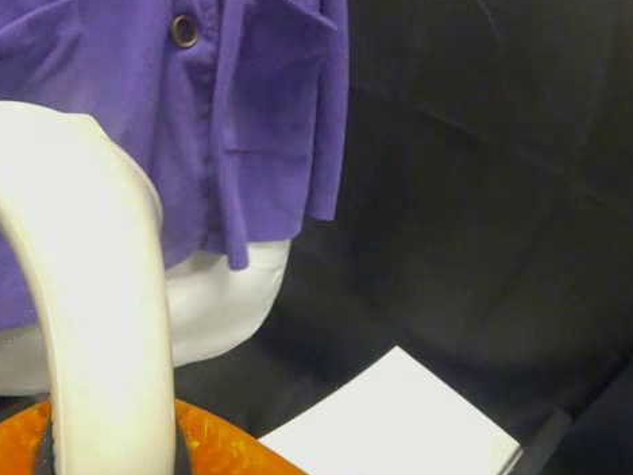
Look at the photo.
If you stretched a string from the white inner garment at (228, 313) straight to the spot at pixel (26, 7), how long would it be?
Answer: 32.7 centimetres.
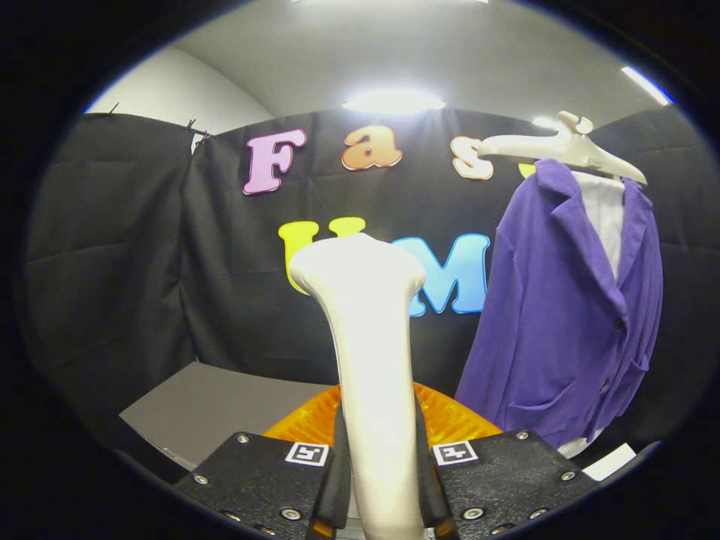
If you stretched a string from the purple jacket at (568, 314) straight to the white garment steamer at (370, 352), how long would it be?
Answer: 29.8 centimetres.
